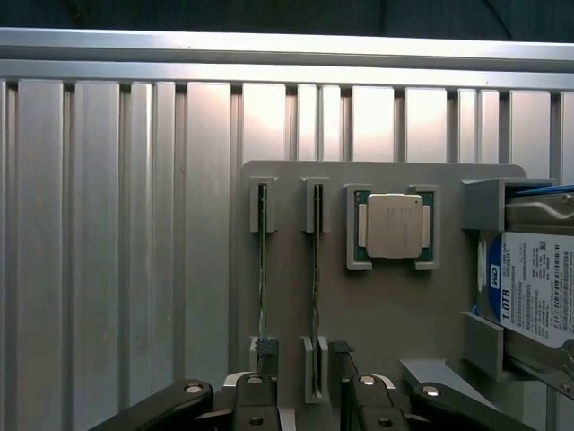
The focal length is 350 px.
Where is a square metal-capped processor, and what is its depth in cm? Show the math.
Pixel: (393, 215)
Endpoints: (394, 194), (394, 258)
Apparent size = 258 − 194 = 64 px
Physical size ≈ 4.3 cm
Distance = focal length × physical size / apparent size = 350 × 4.3 / 64 = 23.5 cm
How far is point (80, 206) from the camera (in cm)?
25.1
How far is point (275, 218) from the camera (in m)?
0.249
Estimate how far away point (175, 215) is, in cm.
25.5
